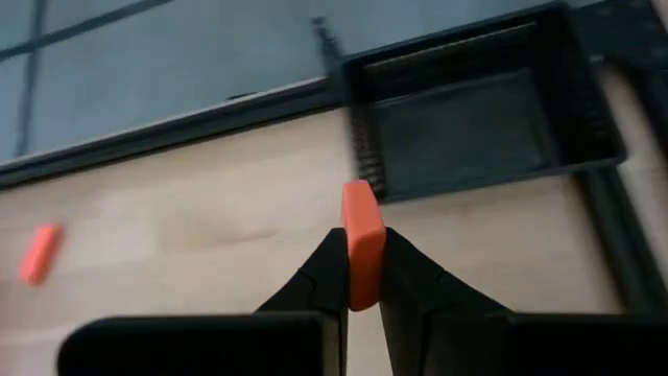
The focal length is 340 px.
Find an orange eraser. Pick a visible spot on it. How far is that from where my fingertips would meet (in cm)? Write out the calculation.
Where the fingertips would meet: pixel (364, 243), depth ≈ 10.9 cm
Orange eraser: pixel (38, 257), depth ≈ 33.1 cm
Forward = object depth - fingertip depth = 33.1 - 10.9 = 22.2 cm
Right of the fingertips ≈ -30.0 cm
Down from the fingertips ≈ 5.2 cm
Distance = √(forward² + right² + down²) = √(22.2² + (-30.0)² + 5.2²) = 37.7 cm
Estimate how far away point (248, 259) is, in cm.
28.3
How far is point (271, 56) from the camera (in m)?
1.255
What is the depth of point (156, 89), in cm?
136.1
